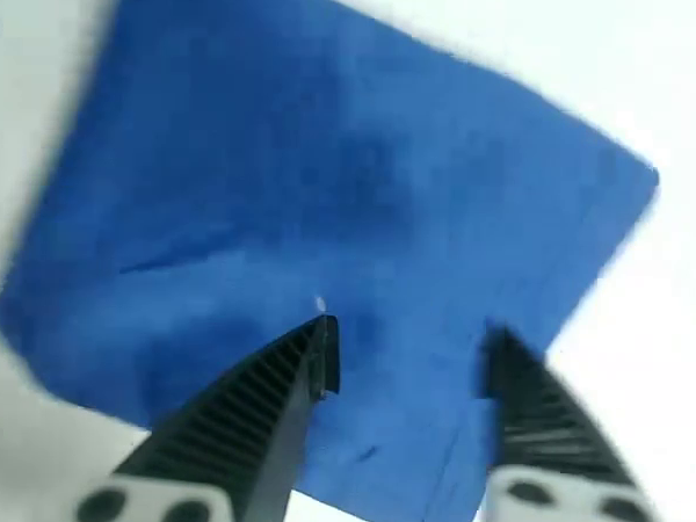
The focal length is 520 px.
<question>Need depth of the spot at pixel x=114, y=414 from the camera.</question>
<answer>Depth: 7.6 inches.</answer>
<question>How far does the camera sit from the spot at pixel x=465, y=2?</question>
<answer>That's 6.3 inches.</answer>
<question>Would you say the spot at pixel x=72, y=44 lies more than 3.3 inches from where the camera is?</question>
<answer>Yes.</answer>
<question>The spot at pixel x=636, y=473 and the spot at pixel x=428, y=132: which is further from the camera?</question>
<answer>The spot at pixel x=636, y=473 is deeper.</answer>
<question>Looking at this photo, what's the depth of the spot at pixel x=455, y=483?</question>
<answer>Estimated at 7.8 inches.</answer>
<question>Depth of the spot at pixel x=34, y=189 from the viewer?</question>
<answer>Its depth is about 6.8 inches.</answer>
